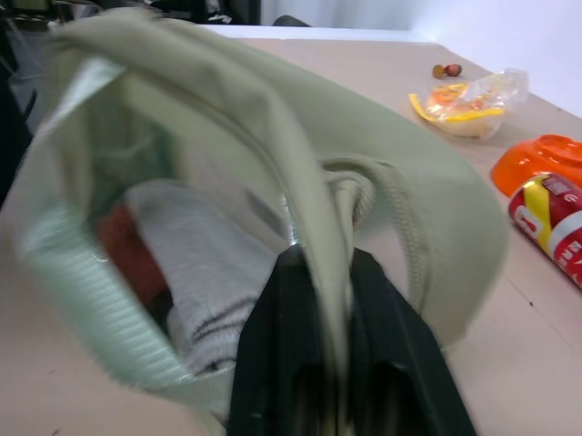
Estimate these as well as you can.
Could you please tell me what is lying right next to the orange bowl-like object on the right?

A red can with yellow and white markings is lying next to it.

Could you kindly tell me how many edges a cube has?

A cube has twelve edges.

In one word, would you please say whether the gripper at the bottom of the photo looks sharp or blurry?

Blurry

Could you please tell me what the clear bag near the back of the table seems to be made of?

It seems to be made of thin, transparent plastic.

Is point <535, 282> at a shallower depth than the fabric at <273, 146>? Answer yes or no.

No.

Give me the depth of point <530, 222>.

309 mm.

